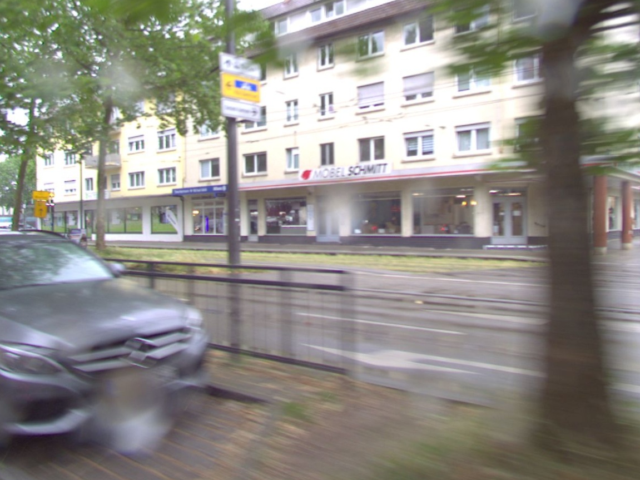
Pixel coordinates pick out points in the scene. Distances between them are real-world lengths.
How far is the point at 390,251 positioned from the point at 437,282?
1442 cm

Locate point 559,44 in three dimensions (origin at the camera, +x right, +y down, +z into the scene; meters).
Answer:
(1.20, -0.95, 2.79)

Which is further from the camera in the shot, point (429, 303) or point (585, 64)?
point (429, 303)

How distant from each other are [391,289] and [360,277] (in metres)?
2.86

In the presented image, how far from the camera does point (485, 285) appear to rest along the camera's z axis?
523 inches

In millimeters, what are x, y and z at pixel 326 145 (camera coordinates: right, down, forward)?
(344, -5165, 31042)

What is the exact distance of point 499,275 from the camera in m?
15.9

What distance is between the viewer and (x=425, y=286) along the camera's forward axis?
42.5 ft

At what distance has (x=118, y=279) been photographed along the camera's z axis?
512 cm

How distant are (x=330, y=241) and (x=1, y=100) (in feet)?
79.1

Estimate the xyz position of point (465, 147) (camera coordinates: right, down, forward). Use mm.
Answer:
(6837, -4238, 26258)

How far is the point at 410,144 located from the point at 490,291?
17394mm

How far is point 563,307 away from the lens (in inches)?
373

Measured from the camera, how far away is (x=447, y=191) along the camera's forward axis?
87.0 ft

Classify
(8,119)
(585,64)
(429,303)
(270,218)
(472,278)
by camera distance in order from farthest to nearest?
(270,218) > (472,278) > (429,303) > (8,119) > (585,64)

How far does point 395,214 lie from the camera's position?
31017 mm

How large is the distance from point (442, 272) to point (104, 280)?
13197 mm

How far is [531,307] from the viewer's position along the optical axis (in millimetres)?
9760

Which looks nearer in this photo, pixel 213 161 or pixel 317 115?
pixel 317 115

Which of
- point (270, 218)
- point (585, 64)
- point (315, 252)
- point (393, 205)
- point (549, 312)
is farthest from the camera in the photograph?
point (270, 218)

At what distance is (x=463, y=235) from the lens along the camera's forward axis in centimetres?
2725

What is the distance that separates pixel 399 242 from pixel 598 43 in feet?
83.8

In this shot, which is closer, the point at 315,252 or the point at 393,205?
the point at 315,252
